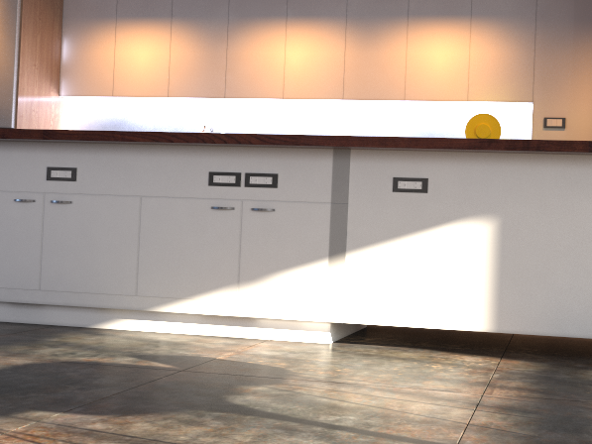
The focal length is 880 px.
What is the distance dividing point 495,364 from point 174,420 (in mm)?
1646

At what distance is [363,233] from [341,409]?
4.87 feet

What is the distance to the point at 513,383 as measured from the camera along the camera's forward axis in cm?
318

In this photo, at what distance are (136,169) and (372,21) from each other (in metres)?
3.04

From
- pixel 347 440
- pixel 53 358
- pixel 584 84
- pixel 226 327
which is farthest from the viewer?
pixel 584 84

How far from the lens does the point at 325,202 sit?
4083 mm

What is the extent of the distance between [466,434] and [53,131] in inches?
109

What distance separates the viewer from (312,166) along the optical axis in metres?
4.10

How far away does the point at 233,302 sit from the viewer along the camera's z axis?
421cm

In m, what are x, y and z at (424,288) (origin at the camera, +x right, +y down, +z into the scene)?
(0.58, 0.30, 3.94)

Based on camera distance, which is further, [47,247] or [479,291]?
[47,247]

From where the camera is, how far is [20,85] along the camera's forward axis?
23.1 ft

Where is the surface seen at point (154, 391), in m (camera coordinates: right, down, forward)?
(-0.45, 0.54, 2.87)

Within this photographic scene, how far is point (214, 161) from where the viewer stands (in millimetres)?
4250

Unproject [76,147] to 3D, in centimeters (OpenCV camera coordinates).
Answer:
(-107, -37, 446)

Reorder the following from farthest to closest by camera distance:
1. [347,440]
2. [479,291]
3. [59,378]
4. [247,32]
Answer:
[247,32], [479,291], [59,378], [347,440]

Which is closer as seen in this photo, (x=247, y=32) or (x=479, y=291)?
(x=479, y=291)

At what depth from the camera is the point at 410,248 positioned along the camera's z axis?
13.0 feet

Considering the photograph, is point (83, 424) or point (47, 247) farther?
point (47, 247)

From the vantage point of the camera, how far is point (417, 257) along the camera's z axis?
156 inches

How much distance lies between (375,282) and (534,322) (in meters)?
0.74

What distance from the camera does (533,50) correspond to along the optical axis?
6383 mm

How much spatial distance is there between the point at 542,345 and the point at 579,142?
1159 millimetres
